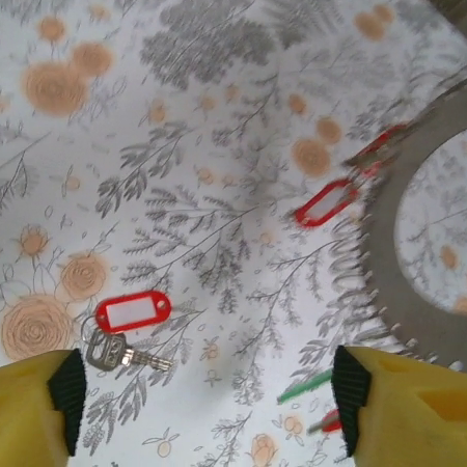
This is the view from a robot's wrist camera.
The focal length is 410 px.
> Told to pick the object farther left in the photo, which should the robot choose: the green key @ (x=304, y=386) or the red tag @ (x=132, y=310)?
the red tag
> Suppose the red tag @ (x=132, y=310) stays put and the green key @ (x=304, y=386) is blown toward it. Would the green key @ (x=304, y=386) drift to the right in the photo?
no
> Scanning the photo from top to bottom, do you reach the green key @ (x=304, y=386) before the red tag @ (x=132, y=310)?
no
